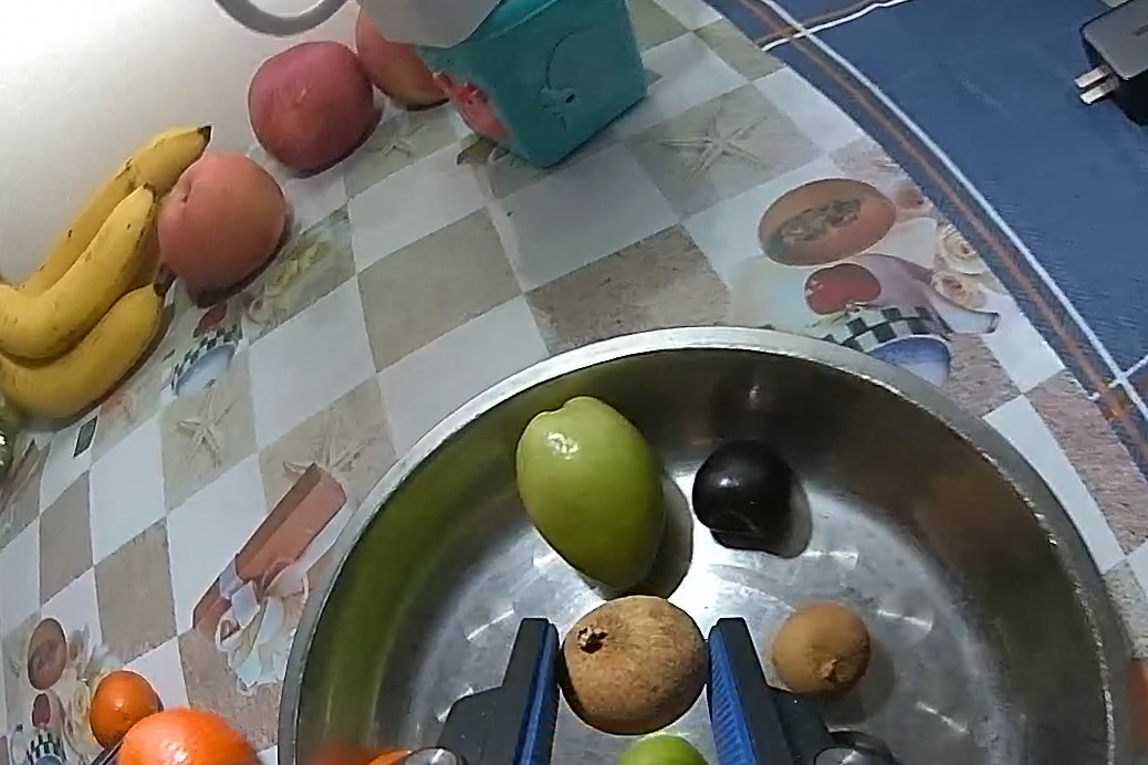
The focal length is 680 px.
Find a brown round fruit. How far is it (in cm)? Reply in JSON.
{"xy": [635, 664], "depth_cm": 10.9}
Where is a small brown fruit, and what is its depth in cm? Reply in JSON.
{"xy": [820, 648], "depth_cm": 15.8}
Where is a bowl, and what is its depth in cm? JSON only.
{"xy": [1016, 469], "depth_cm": 15.2}
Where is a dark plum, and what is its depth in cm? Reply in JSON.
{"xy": [742, 496], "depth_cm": 18.2}
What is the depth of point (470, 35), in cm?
20.4
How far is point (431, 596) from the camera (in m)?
0.209
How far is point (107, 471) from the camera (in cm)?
29.1
